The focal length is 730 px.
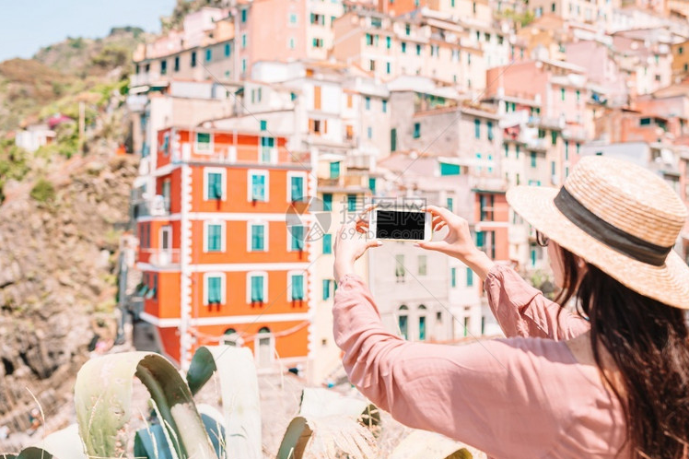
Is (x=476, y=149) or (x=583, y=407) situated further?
(x=476, y=149)

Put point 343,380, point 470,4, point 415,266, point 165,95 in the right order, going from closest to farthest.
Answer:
1. point 415,266
2. point 343,380
3. point 165,95
4. point 470,4

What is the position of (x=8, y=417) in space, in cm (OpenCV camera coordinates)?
(-1152, 643, 2528)

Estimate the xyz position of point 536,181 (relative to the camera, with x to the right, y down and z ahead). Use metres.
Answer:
(7.91, -1.99, 29.85)

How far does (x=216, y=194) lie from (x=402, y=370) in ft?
58.4

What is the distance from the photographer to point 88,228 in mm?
28105

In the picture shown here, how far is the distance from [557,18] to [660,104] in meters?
12.5

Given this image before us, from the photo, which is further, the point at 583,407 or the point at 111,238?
the point at 111,238

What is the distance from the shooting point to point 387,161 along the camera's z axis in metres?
26.0

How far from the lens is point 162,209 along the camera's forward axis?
20127 millimetres

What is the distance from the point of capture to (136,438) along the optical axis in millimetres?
2546

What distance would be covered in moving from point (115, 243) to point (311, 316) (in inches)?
456

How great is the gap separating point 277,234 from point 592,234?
58.3 feet

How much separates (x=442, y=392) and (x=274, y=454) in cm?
172

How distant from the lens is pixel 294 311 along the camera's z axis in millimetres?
19149

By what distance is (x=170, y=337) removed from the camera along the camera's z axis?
62.9 ft

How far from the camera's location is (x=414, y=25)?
3681cm

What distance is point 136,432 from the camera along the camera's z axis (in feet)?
8.36

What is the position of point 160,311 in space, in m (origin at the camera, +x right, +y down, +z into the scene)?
(-4.71, 2.09, 18.78)

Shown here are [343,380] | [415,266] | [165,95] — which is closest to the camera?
[415,266]

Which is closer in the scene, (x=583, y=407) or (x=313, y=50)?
(x=583, y=407)

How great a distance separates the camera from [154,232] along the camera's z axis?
20437mm

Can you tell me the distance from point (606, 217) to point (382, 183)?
1781 cm
